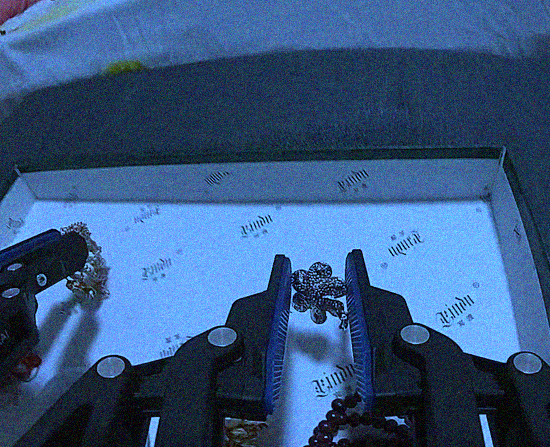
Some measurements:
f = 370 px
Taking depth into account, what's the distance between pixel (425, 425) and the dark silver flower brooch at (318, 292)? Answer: 7.0 cm
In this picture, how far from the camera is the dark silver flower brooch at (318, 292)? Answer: 12.3 cm
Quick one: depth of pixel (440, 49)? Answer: 31.5 cm
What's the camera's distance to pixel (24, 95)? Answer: 53.4 cm
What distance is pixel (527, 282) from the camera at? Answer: 12.3 cm
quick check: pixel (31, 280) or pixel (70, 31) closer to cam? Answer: Pixel (31, 280)
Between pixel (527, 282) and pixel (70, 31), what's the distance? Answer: 61.6 cm
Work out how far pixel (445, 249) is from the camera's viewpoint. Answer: 16.1 cm
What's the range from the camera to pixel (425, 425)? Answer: 5.4 cm
